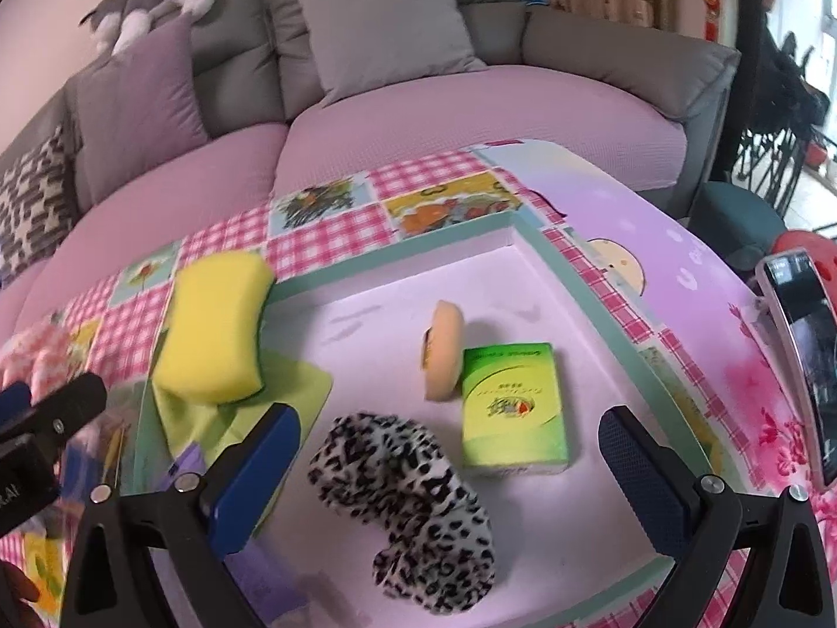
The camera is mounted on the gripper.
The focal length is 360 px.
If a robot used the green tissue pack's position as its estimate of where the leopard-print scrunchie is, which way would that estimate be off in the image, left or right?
right
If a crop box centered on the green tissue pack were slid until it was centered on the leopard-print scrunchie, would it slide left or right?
left
